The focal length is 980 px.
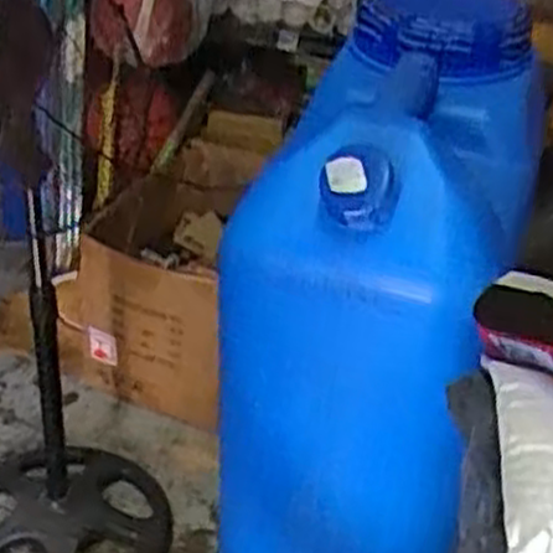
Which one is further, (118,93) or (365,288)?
(118,93)

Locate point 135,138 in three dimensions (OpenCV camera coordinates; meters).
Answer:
(-0.403, -0.394, 2.846)

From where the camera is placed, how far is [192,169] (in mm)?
2429

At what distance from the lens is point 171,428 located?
85.52 inches

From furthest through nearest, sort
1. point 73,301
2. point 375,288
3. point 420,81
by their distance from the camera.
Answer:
point 73,301 → point 420,81 → point 375,288

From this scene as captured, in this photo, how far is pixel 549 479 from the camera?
35.7 cm

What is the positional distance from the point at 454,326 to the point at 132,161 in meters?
2.47

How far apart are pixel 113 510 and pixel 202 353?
362 millimetres

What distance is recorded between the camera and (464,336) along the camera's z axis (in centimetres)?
53.0

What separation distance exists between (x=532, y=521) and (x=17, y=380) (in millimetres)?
2044

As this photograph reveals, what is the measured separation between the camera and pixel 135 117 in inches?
105.91

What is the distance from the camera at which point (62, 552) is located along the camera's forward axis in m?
1.83

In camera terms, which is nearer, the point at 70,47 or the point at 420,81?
the point at 420,81

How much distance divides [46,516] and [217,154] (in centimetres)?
96.2

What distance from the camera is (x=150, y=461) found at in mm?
2160

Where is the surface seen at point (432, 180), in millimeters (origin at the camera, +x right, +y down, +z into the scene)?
(88, -54, 567)

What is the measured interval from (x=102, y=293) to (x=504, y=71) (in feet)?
5.13

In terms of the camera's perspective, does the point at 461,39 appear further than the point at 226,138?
No

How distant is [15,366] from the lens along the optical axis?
2.31m

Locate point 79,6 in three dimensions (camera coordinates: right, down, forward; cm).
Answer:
(-49.6, -67.7, 253.3)

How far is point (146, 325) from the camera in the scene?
2079mm

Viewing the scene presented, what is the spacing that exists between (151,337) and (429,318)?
1.60 meters

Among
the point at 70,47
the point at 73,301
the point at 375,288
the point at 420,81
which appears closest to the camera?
the point at 375,288
